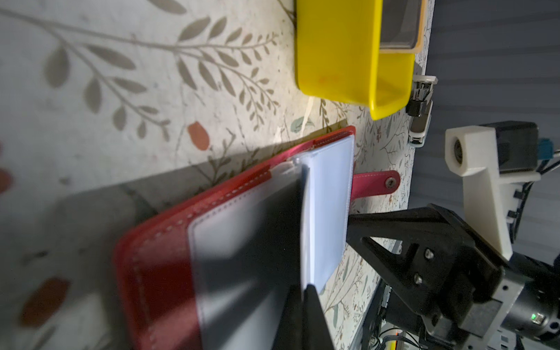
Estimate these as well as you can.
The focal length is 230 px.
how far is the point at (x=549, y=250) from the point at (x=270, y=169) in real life About 74.7 cm.
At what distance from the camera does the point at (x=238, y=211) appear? About 7.8 cm.
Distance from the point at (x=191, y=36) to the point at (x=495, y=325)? About 20.1 cm.
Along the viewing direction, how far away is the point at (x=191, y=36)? About 6.9 cm.
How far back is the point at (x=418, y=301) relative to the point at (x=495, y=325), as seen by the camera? About 3.2 cm.
